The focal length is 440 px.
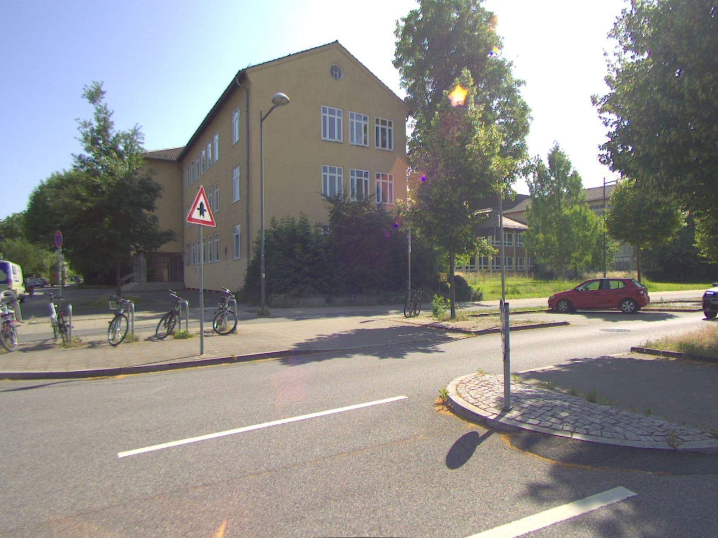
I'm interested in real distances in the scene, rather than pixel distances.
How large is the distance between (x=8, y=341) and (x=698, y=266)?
6528 centimetres

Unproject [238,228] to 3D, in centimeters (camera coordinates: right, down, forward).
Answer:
(-745, -240, 2735)

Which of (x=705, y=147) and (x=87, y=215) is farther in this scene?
(x=87, y=215)

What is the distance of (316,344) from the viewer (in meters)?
9.41

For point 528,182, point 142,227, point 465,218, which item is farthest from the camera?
point 528,182

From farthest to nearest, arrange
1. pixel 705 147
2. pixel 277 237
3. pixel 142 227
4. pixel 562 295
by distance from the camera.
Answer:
pixel 142 227 → pixel 277 237 → pixel 562 295 → pixel 705 147

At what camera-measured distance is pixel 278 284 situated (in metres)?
19.9

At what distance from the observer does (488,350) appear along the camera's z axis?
27.6 feet

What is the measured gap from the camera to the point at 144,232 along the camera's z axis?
23699mm

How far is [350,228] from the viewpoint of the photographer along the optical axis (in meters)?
21.7

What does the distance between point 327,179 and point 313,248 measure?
26.5ft

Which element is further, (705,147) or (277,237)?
(277,237)

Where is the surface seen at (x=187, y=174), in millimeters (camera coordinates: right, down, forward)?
(-15869, -8434, 41251)

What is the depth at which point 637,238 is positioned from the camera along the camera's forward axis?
2050 centimetres

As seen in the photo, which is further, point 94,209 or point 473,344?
point 94,209

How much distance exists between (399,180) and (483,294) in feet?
33.0

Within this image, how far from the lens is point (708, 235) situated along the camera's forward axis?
26.1 metres

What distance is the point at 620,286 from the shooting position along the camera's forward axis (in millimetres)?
18060

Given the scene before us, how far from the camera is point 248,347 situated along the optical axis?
28.8ft

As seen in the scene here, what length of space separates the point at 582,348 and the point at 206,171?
32208mm

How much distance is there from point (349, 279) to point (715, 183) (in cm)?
1606

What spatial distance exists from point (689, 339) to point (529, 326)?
4406 millimetres

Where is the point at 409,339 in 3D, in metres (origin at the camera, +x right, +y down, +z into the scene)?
(1.17, 1.56, 10.11)
